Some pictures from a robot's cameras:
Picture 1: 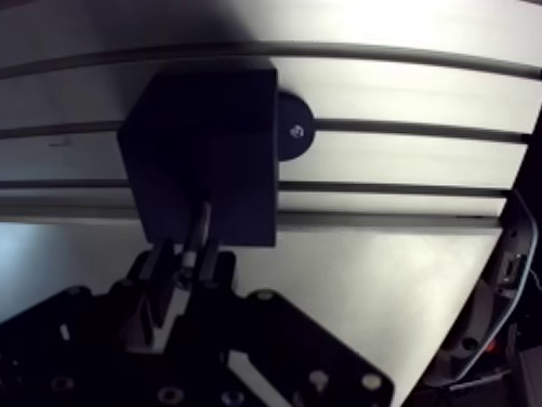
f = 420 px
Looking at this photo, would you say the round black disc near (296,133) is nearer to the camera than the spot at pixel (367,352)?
Yes.
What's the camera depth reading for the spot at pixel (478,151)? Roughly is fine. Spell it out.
Ten inches.
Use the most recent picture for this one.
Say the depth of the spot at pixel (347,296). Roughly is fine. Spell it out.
Fourteen inches.
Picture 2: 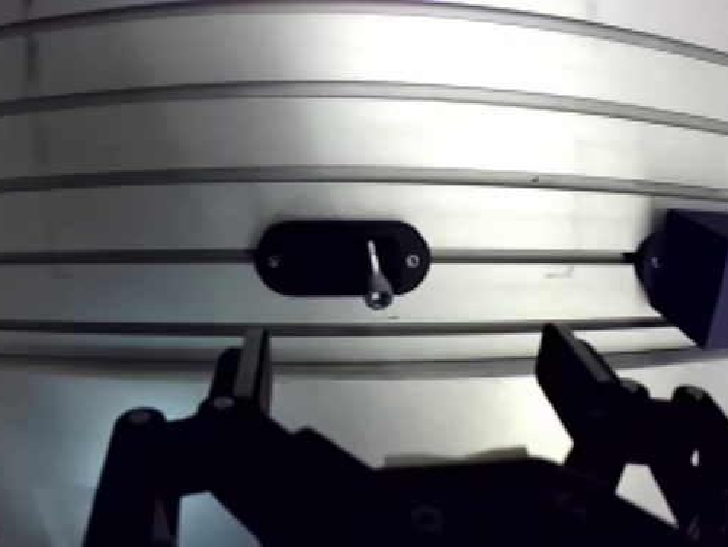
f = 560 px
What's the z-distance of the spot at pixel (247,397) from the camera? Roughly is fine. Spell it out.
Five inches.
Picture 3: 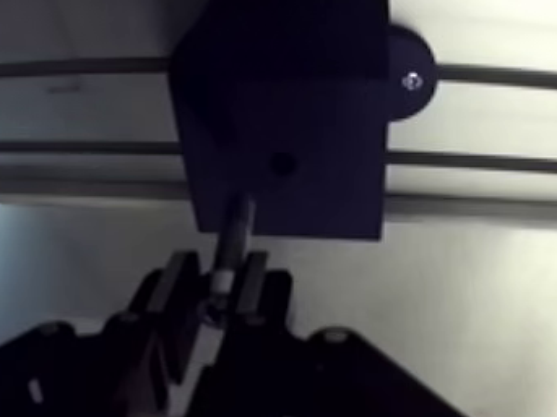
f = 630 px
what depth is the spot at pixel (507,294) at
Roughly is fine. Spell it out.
Fourteen inches.
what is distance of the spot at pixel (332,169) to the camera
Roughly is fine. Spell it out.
Nine inches.
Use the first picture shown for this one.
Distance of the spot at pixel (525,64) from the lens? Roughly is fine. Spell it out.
Nine inches.
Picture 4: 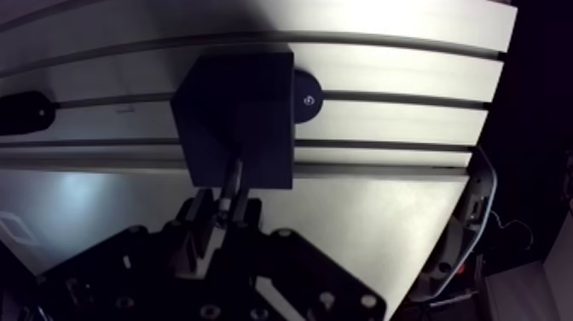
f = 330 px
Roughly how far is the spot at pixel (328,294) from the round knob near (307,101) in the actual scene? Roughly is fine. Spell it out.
Seven inches.
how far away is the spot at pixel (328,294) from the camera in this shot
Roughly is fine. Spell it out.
Four inches.
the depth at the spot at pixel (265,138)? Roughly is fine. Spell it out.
Eight inches.
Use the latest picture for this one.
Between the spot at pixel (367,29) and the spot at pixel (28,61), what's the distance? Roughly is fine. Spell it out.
Twelve inches.
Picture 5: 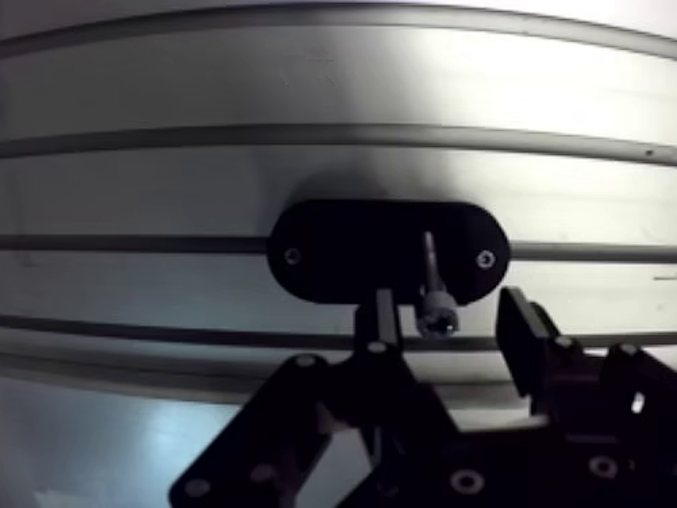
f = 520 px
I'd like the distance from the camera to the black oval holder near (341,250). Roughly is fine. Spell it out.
Eight inches.
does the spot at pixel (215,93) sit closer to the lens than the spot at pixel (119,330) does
Yes.
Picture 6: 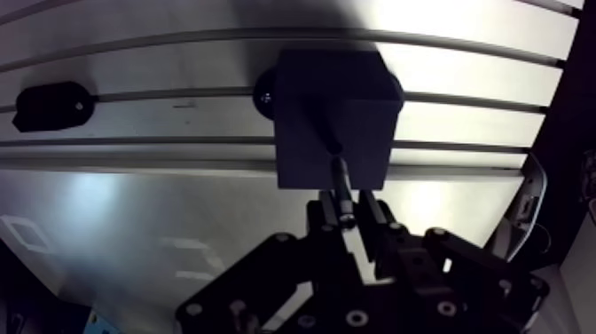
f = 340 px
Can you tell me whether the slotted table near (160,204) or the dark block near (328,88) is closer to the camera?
The dark block.
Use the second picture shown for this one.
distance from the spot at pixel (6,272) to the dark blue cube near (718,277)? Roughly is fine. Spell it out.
Eighteen inches.
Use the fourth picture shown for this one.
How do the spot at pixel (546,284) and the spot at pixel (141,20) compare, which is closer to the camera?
The spot at pixel (141,20).
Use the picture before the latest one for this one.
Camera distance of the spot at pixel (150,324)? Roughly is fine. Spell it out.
Ten inches.
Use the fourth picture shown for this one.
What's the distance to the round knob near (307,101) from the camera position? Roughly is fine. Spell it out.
Ten inches.
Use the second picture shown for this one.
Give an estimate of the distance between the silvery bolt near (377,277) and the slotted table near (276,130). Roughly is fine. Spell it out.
Four inches.
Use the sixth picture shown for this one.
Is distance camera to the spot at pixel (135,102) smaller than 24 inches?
Yes.
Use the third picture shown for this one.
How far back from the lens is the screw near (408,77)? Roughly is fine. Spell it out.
Ten inches.
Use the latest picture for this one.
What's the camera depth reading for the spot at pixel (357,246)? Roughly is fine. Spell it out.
Fifteen inches.
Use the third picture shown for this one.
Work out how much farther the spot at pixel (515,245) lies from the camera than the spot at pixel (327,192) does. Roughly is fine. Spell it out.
Four inches.
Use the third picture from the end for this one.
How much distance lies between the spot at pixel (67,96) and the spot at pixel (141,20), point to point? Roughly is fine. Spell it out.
Five inches.
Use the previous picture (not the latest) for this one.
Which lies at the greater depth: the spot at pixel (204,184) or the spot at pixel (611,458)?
The spot at pixel (204,184).
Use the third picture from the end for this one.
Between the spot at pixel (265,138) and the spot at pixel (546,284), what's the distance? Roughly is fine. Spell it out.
One hundred sixteen inches.
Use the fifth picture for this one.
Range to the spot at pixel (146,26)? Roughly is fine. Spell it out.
Eight inches.
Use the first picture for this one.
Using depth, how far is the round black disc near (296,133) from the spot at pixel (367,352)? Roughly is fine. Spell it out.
Eleven inches.
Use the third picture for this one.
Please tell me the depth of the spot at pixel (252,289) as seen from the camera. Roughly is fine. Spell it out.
Six inches.
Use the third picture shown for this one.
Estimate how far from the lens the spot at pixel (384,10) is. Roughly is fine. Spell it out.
Nine inches.
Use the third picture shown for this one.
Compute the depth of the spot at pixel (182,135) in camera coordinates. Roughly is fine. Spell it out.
Nine inches.
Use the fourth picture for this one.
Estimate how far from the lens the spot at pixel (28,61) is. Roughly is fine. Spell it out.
Nine inches.
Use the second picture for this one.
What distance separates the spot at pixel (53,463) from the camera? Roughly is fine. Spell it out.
Fourteen inches.
